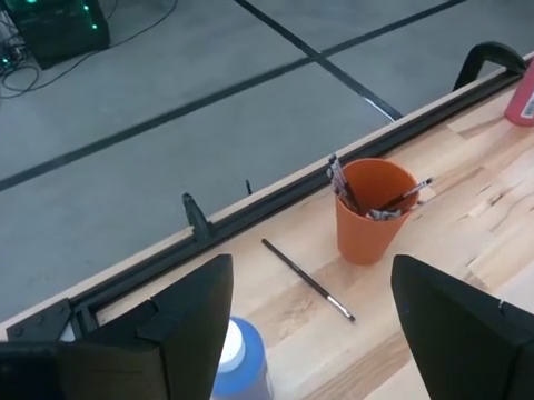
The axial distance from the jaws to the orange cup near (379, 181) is 0.274 meters.
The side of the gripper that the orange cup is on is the right.
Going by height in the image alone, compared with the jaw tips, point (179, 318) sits lower.
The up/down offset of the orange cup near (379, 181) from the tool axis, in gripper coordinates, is 0.054 meters down.
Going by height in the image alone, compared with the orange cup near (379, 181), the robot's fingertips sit lower.
